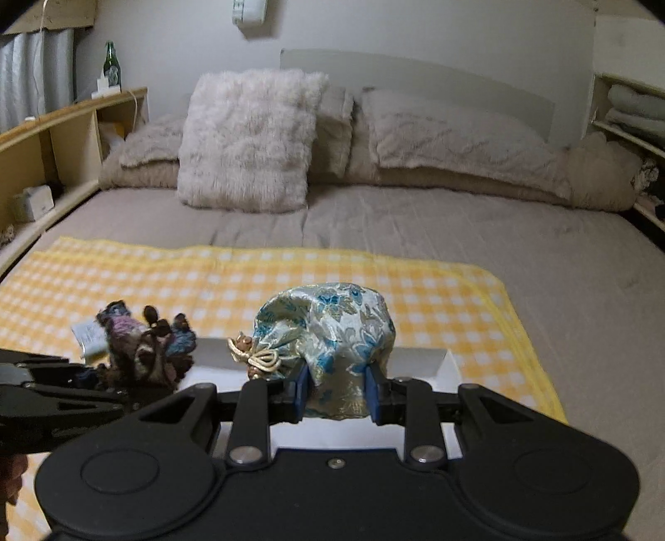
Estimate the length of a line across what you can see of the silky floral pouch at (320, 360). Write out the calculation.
Physical size ≈ 6.3 cm
Edges: (315, 416), (329, 283)
Apparent size = sqrt((329 - 315)^2 + (416 - 283)^2) = 134 px
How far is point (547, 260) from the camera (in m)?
0.581
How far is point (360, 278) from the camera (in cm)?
49.2
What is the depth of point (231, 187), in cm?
64.4
